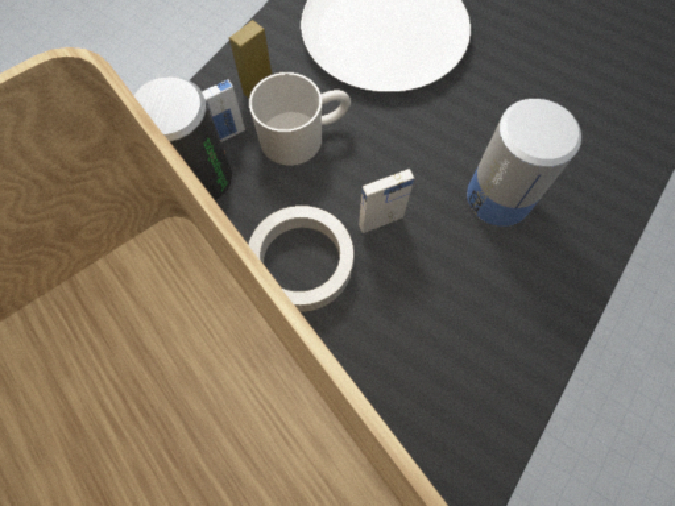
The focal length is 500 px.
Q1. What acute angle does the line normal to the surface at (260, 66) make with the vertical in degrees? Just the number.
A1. 90

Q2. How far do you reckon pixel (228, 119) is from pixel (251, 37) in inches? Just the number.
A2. 3.3

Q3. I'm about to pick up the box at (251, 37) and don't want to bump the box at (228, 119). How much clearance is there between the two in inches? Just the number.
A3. 1.2

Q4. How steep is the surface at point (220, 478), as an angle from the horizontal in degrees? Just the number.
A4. 0

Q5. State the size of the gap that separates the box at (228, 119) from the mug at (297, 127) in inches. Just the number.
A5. 0.6

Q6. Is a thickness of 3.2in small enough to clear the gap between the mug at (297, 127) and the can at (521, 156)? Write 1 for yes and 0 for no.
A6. 1

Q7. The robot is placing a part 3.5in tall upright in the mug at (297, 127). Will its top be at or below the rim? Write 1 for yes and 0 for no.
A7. 0

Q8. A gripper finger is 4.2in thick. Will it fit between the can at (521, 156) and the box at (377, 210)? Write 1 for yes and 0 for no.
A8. 0

